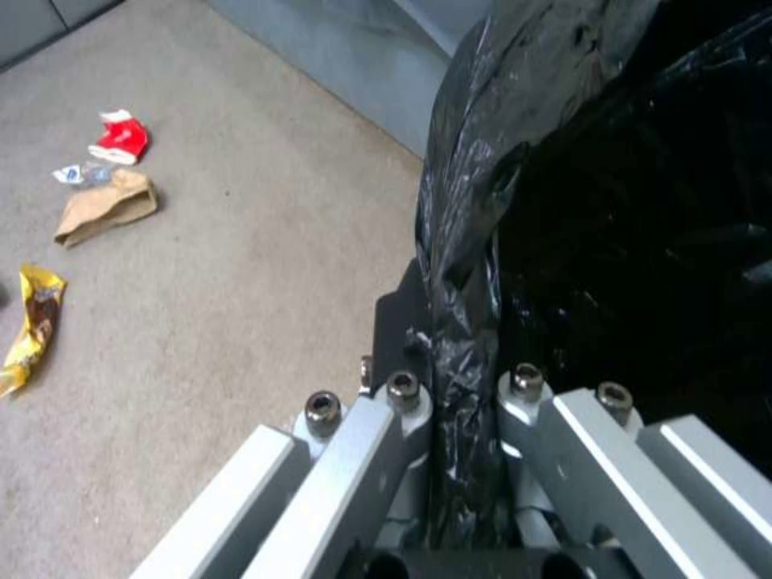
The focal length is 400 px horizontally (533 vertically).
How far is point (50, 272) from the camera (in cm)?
69.8
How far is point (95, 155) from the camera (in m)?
0.880
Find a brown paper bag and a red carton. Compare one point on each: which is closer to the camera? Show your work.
Brown paper bag: at (105, 208), depth: about 72.2 cm
Red carton: at (120, 139), depth: about 86.0 cm
Compare the depths: 72.2 < 86.0
Closer to the camera: brown paper bag
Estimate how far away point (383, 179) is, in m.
0.678
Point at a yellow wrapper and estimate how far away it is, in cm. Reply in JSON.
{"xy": [30, 326], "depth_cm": 63.4}
